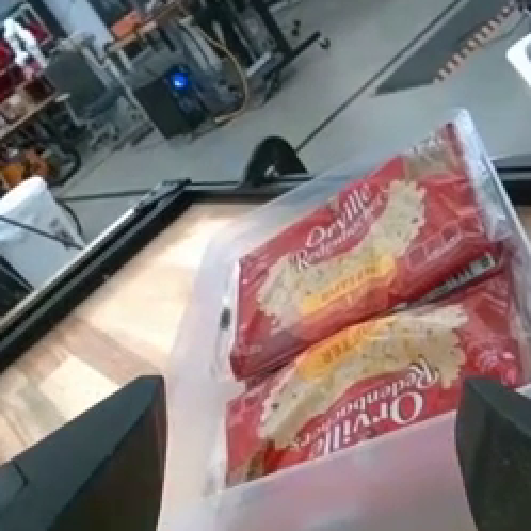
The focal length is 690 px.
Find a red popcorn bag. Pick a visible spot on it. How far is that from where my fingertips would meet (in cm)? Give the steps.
Where the fingertips would meet: pixel (318, 407), depth ≈ 10.9 cm
Red popcorn bag: pixel (406, 224), depth ≈ 34.7 cm
Forward = object depth − fingertip depth = 34.7 − 10.9 = 23.8 cm
Right of the fingertips ≈ 6.7 cm
Down from the fingertips ≈ -5.1 cm
Total distance = √(forward² + right² + down²) = √(23.8² + 6.7² + (-5.1)²) = 25.2 cm
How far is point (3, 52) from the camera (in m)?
4.533
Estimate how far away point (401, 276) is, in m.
0.333
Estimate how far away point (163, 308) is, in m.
0.621
